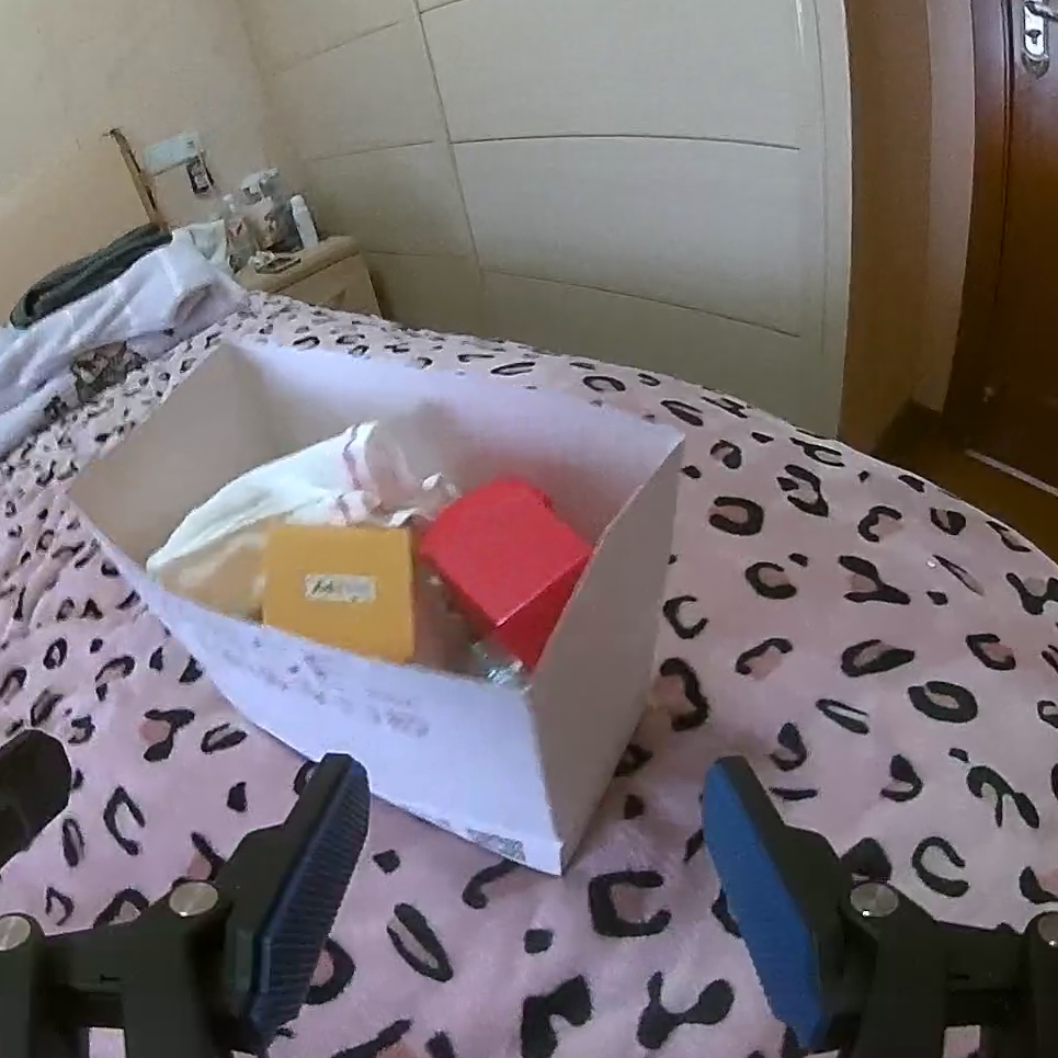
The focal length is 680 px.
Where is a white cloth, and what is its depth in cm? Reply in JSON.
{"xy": [24, 374], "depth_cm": 76.5}
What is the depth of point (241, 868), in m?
0.08
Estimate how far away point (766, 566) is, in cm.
36.7
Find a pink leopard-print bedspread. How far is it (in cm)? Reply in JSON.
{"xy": [518, 1057], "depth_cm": 21.3}
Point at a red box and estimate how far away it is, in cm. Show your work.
Position in the image: (499, 547)
Edge pixels: (464, 611), (564, 522)
Span in the image = √((564 - 464)² + (611 - 522)²) = 134 px
Actual span ≈ 4.1 cm
Depth = focal length × actual span / span in the image = 680 × 4.1 / 134 = 20.8 cm
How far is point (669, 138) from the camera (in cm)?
83.1
